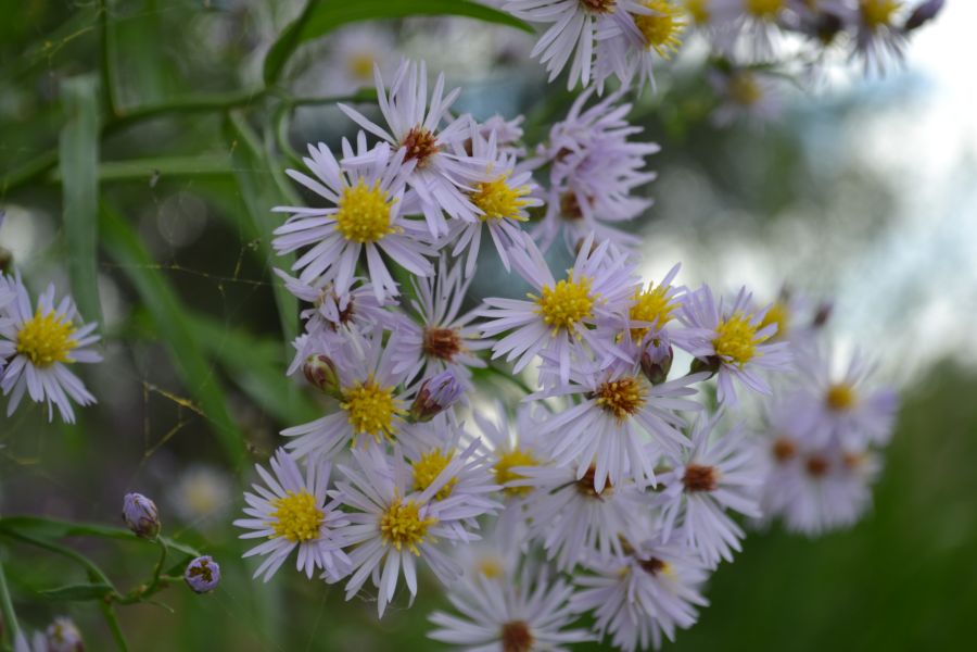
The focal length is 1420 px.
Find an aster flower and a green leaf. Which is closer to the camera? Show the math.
Aster flower: at (424, 145), depth ≈ 24.6 cm
Green leaf: at (173, 331), depth ≈ 30.2 cm
Comparison: 24.6 < 30.2
Closer to the camera: aster flower
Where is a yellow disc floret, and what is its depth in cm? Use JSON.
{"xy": [371, 409], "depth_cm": 24.8}
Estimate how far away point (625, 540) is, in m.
0.273
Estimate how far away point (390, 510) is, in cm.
24.5
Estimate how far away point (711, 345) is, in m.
0.254
